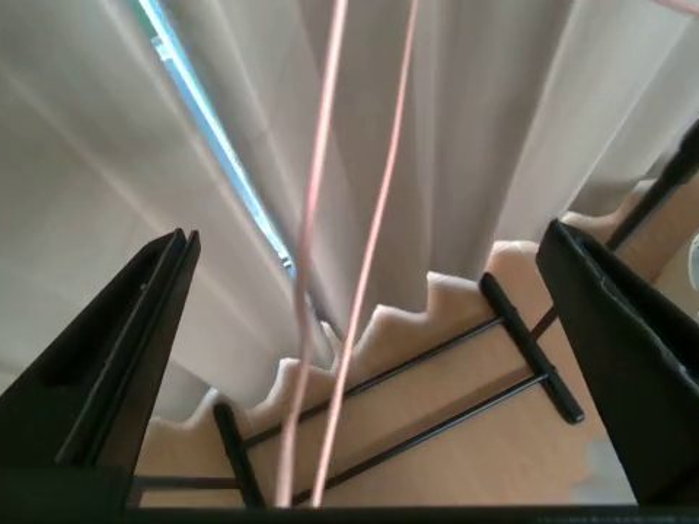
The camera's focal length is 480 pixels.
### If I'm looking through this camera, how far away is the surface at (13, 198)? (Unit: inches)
About 15.8 inches.

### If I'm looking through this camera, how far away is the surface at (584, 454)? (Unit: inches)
About 41.9 inches.

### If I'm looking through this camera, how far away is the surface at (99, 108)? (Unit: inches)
About 15.1 inches.

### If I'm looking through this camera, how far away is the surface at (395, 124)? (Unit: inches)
About 22.2 inches.

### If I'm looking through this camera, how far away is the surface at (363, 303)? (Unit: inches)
About 43.2 inches.

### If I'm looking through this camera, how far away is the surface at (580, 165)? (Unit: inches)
About 37.3 inches.

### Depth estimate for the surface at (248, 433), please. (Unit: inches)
About 45.5 inches.

